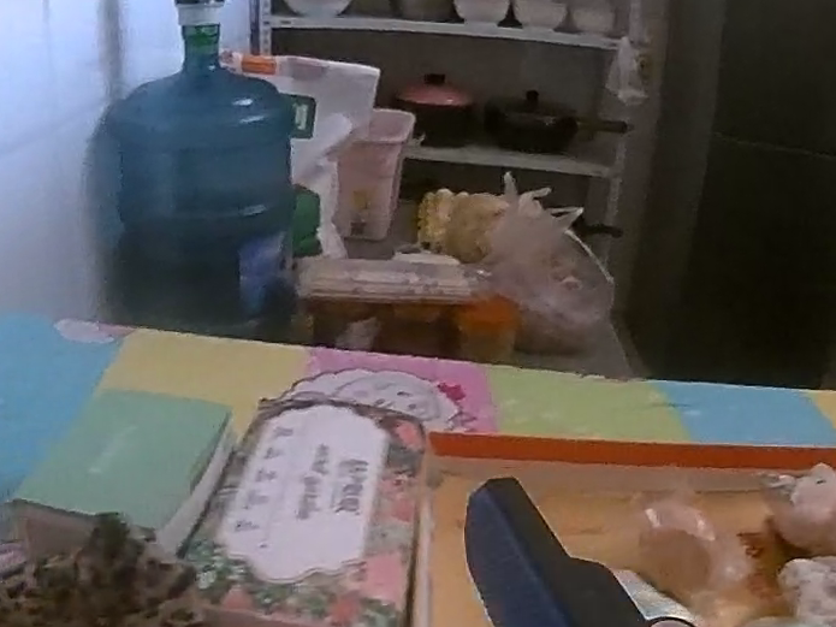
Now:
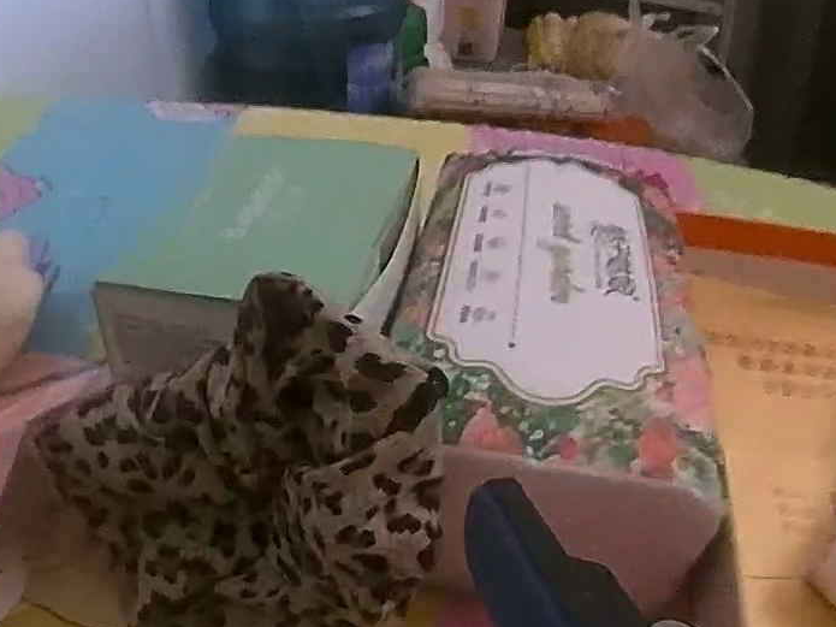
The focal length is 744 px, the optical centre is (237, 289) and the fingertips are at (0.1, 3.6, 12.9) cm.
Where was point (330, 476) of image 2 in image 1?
[138, 620]
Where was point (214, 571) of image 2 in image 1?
out of view
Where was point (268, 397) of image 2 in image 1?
[108, 576]
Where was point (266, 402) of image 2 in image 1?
[107, 578]
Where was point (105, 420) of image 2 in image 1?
[19, 584]
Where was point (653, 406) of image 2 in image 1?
[347, 584]
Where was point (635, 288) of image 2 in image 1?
[359, 506]
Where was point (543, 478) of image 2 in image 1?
[269, 625]
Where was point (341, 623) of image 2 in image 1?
out of view
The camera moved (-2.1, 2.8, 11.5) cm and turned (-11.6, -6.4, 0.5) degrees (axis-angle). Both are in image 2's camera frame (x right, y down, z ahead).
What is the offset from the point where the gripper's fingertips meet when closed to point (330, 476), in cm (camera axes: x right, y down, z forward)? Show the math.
Same point in image 1: (138, 620)
Lens distortion: too large to triangulate
Estimated depth ~ 12.5 cm
Right of the camera = (x - centre x) * depth / focal length = (330 - 237) * 12.5 / 744 = 1.6 cm
Down from the camera = (y - centre y) * depth / focal length = (476 - 289) * 12.5 / 744 = 3.1 cm
From the fingertips = (right, down, depth) - fingertips = (1.6, 3.1, 12.5) - (0.1, 3.6, 12.9) = (1.5, -0.5, -0.4) cm
Between the fingers? yes
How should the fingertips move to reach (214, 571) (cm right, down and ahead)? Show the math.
Same point in image 1: out of view, so can't triangulate
Estimated depth ~ 16.4 cm
Right of the camera ~ -0.5 cm
Down from the camera ~ 6.5 cm
From the fingertips = (right, down, depth) - fingertips = (-0.5, 6.5, 16.4) - (0.1, 3.6, 12.9) = (-0.6, 2.9, 3.5) cm
Between the fingers? no
